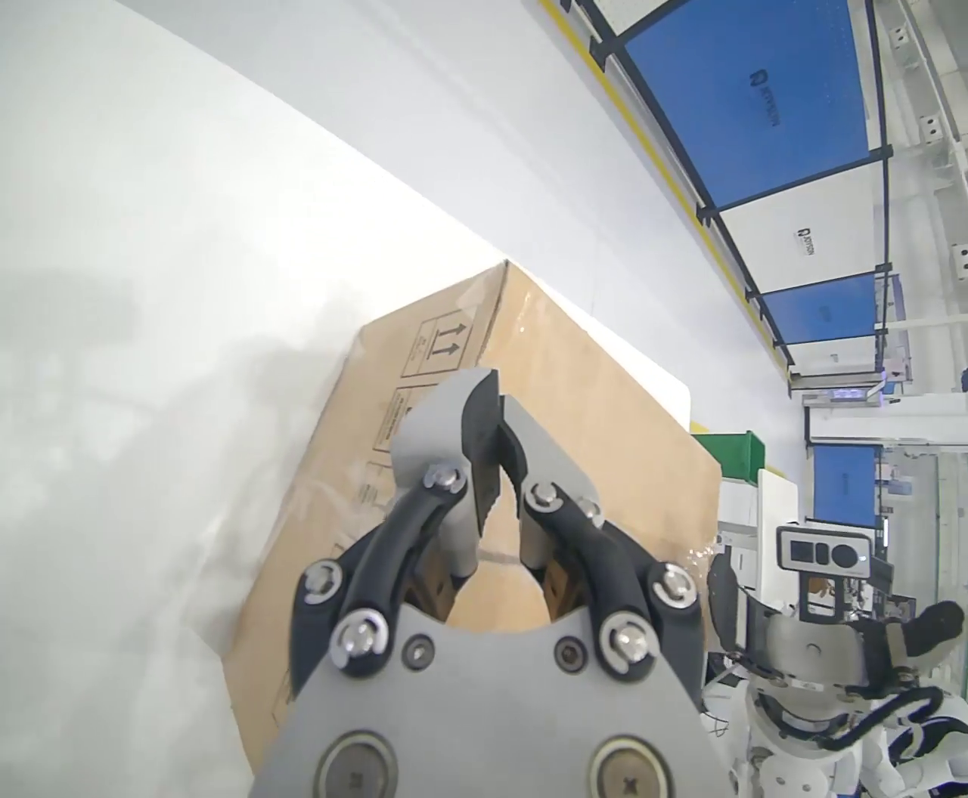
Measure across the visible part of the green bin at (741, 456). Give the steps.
Real size ≈ 21.2 cm
Edge pixels: (728, 433), (731, 477)
Apparent size = √((731 - 728)² + (477 - 433)²) = 44 px
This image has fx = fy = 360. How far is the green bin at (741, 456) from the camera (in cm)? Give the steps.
Depth = focal length · real size / apparent size = 360 · 21.2 / 44 = 173.5 cm
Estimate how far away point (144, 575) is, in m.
0.188
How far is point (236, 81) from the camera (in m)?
0.219
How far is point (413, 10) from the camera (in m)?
1.055
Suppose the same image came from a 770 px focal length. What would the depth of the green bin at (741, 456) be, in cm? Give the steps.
Depth = focal length · real size / apparent size = 770 · 21.2 / 44 = 371.0 cm
